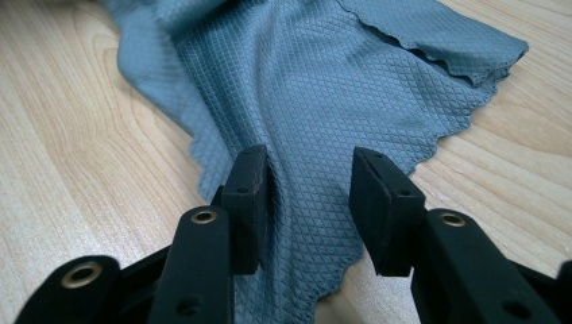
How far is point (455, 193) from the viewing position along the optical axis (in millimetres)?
113

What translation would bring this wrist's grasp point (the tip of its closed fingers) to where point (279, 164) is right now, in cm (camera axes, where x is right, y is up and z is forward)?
(-1.1, 0.6, -1.2)

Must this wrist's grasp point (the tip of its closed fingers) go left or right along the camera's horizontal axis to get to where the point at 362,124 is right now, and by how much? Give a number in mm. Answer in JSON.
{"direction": "right", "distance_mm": 21}

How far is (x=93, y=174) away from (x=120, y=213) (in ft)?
0.073

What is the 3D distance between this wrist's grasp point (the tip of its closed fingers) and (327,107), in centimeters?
3.1

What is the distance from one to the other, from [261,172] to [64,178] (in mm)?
86

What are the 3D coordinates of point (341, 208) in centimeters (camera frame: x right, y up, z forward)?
(1.8, -1.5, 9.6)

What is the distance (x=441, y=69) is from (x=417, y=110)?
0.034 metres

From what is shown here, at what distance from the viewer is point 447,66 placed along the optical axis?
0.138 metres

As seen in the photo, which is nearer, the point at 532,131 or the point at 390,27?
the point at 532,131

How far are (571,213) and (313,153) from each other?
0.329 feet

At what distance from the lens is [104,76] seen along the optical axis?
0.143 metres

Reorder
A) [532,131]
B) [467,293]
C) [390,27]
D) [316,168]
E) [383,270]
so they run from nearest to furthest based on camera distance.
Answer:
[467,293]
[383,270]
[316,168]
[532,131]
[390,27]

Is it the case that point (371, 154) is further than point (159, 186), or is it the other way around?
point (159, 186)

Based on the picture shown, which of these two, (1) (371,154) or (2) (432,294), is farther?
(1) (371,154)

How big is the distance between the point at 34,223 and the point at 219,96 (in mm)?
82

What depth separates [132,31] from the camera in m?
0.136

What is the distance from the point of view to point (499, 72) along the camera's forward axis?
0.437 feet

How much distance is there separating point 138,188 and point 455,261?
0.349 ft

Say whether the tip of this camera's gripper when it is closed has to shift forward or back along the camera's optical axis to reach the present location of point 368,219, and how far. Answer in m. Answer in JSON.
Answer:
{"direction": "back", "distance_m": 0.033}

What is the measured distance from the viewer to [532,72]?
0.149 m

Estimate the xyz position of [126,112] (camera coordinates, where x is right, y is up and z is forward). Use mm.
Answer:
(-72, 22, 131)

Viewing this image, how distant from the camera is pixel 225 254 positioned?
57 millimetres

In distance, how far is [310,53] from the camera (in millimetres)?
143

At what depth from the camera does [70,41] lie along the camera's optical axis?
0.511ft

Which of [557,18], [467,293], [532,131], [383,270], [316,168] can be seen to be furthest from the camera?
[557,18]

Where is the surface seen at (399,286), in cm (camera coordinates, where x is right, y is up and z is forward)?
(3.8, -4.1, 9.6)
